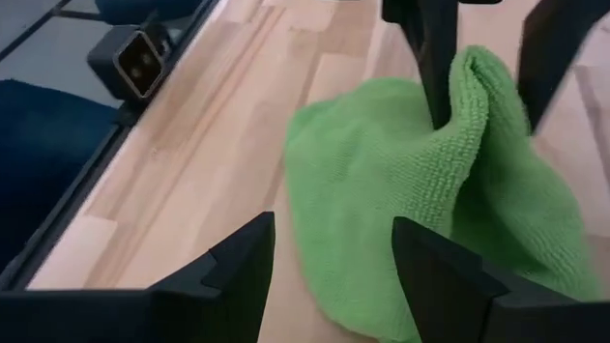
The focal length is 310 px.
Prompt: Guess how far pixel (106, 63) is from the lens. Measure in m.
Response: The depth is 0.237m.

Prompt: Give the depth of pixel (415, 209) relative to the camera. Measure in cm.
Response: 12.3cm from the camera.

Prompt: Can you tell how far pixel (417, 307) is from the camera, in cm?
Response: 8.6cm from the camera.

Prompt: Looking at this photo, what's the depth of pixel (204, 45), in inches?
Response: The depth is 12.6in.

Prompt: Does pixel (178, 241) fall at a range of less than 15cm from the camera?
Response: no

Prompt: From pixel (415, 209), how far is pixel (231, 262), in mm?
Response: 81mm

